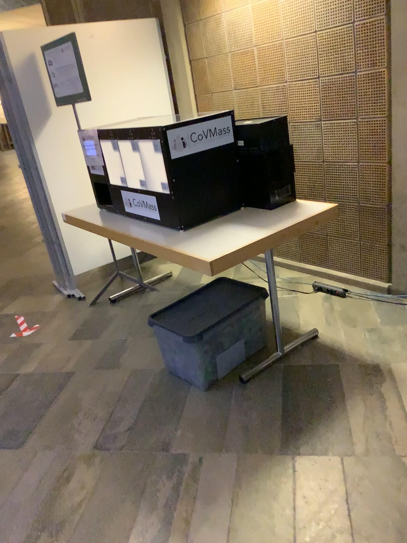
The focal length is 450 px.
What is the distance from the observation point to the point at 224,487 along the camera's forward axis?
1682 mm

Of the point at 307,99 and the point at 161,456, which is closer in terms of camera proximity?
the point at 161,456

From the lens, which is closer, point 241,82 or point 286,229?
point 286,229

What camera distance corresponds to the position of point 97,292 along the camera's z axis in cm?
354

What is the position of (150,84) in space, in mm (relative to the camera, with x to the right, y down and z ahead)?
(-426, -1478, 3672)

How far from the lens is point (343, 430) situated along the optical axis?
1847mm

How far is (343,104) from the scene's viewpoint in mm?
2621

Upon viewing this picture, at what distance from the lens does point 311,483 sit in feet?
5.38

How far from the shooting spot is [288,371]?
7.47 feet

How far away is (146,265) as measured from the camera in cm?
376

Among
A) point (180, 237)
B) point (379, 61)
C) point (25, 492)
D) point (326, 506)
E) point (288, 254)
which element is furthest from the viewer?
point (288, 254)

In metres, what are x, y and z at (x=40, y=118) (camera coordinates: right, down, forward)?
(-1.17, -1.06, 3.23)

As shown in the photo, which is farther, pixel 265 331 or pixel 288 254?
pixel 288 254

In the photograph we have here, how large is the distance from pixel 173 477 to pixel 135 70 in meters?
3.02

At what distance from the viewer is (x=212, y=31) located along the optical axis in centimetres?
319

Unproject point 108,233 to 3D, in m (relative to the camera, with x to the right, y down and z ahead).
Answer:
(-0.53, -0.18, 2.52)

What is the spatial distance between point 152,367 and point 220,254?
36.8 inches

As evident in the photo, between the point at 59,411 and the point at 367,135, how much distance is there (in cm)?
225

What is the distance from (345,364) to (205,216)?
1.03 metres

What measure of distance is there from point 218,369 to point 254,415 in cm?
35

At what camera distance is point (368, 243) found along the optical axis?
9.24 feet

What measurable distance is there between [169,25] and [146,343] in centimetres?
244

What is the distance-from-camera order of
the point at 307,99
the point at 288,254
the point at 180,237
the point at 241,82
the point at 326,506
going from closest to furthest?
1. the point at 326,506
2. the point at 180,237
3. the point at 307,99
4. the point at 241,82
5. the point at 288,254
